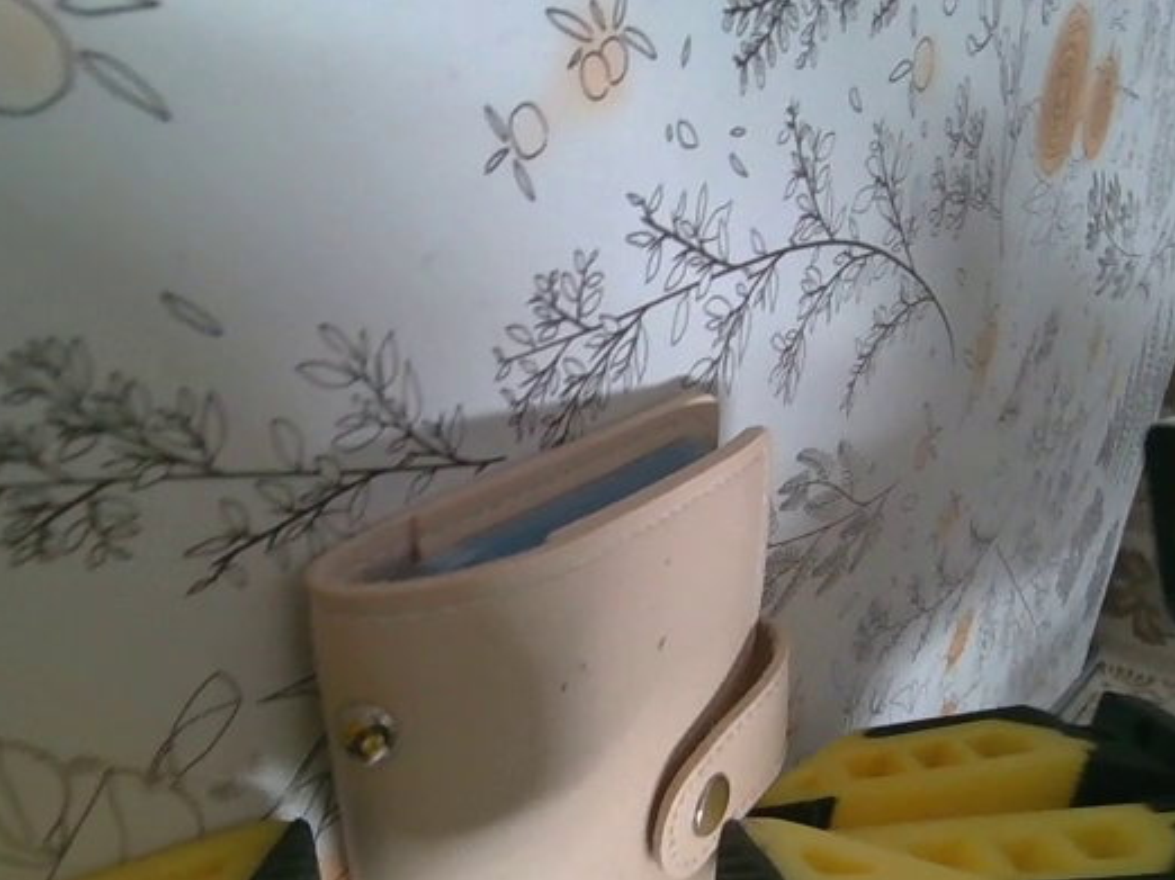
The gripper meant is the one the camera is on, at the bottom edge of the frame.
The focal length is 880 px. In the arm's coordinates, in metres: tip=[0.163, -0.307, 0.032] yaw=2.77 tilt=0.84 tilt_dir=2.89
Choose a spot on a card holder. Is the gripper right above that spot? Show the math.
Card holder: at (554, 716)
Where the gripper would land: (485, 840)
Offset right in the image ≈ 0.010 m
Offset up in the image ≈ 0.013 m
Image right, in the arm's axes = (cos(yaw), sin(yaw)) = (cos(2.77), sin(2.77)) = (-0.932, 0.363)
Image up, in the arm's axes = (-sin(yaw), cos(yaw)) = (-0.363, -0.932)
Move = offset right × image right + offset up × image up = 0.010 × (-0.932, 0.363) + 0.013 × (-0.363, -0.932) = (-0.014, -0.008) m
Target = tip + move = (0.163, -0.307) + (-0.014, -0.008) = (0.149, -0.315) m
Length of the move = √((-0.014)² + (-0.008)²) = 0.016 m
Lined up (within 0.02 m)? 0.016 < 0.02, so yes
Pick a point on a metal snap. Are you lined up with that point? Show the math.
Metal snap: at (714, 795)
Where the gripper would land: (485, 840)
Offset right in the image ≈ 0.046 m
Offset up in the image ≈ -0.018 m, after correcting for the viewing angle (in raw pixels, the point is above the landing spot)
Image right, in the arm's axes = (cos(yaw), sin(yaw)) = (cos(2.77), sin(2.77)) = (-0.932, 0.363)
Image up, in the arm's axes = (-sin(yaw), cos(yaw)) = (-0.363, -0.932)
Move = offset right × image right + offset up × image up = 0.046 × (-0.932, 0.363) + (-0.018) × (-0.363, -0.932) = (-0.036, 0.033) m
Target = tip + move = (0.163, -0.307) + (-0.036, 0.033) = (0.127, -0.274) m
Length of the move = √((-0.036)² + 0.033²) = 0.049 m
Lined up (within 0.02 m)? 0.049 ≥ 0.02, so no
